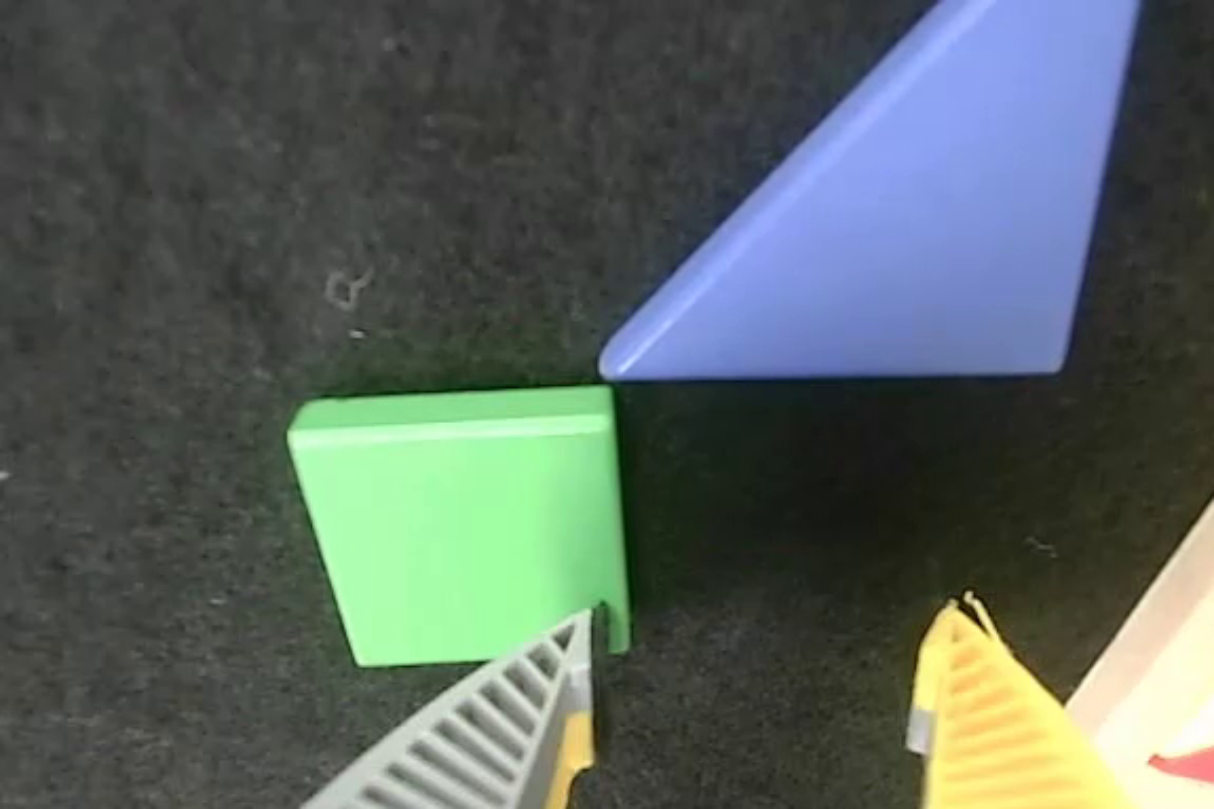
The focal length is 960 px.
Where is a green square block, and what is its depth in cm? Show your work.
Location: (467, 518)
Endpoints: (317, 536), (618, 514)
Size in the image = √((618 − 317)² + (536 − 514)²) = 302 px
Real size ≈ 3.5 cm
Depth = focal length × real size / size in the image = 960 × 3.5 / 302 = 11.1 cm
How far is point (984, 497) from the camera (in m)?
0.116
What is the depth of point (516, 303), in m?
0.104
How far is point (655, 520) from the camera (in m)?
0.119
